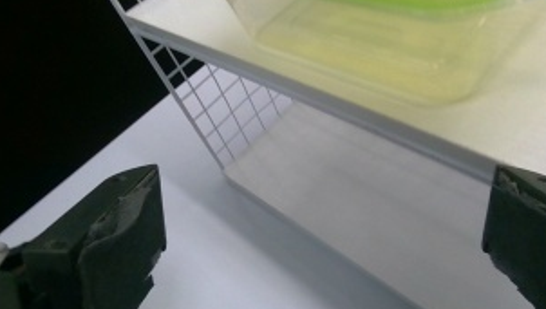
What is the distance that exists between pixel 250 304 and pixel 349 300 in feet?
0.28

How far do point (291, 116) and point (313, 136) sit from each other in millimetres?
45

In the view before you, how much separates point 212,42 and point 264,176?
195 mm

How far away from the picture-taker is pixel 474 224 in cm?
30.1

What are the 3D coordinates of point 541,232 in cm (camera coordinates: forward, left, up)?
(7.5, -5.3, -1.5)

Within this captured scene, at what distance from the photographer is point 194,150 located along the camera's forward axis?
0.48 metres

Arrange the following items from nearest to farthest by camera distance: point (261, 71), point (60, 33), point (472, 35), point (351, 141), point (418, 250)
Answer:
point (472, 35), point (261, 71), point (418, 250), point (351, 141), point (60, 33)

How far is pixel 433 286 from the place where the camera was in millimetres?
282

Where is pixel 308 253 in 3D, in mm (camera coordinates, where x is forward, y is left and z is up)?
(348, -32, -89)

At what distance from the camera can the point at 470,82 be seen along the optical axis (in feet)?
0.49

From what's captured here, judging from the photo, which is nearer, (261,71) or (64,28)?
(261,71)

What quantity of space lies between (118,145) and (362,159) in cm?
34.0

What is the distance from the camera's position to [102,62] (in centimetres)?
119.4

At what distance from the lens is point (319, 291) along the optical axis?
32.3 centimetres

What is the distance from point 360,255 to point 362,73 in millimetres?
188

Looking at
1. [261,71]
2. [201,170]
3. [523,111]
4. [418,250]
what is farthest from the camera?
[201,170]

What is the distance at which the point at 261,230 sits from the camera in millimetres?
381

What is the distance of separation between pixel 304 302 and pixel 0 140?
111.0 centimetres

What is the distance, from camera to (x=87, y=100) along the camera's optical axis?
3.861 ft

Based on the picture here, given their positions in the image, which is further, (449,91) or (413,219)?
(413,219)

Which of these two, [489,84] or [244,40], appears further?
[244,40]

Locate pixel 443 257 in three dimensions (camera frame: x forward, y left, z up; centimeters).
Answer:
(29.2, -13.1, -7.9)

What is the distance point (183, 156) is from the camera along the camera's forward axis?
48.5 cm
